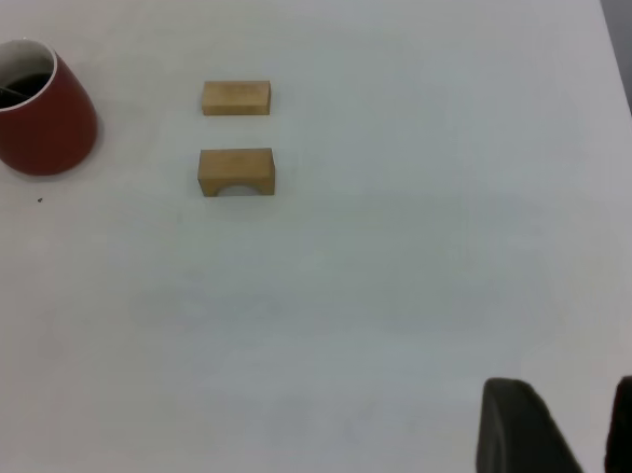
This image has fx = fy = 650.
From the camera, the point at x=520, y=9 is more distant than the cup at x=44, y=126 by 12.9cm.
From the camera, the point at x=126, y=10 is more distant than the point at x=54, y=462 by 22.3cm.
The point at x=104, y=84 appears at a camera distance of 63.7cm.
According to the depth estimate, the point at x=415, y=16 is 67.0cm from the camera.
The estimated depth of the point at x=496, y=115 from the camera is 60.4cm.
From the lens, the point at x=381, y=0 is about 68.3cm away.
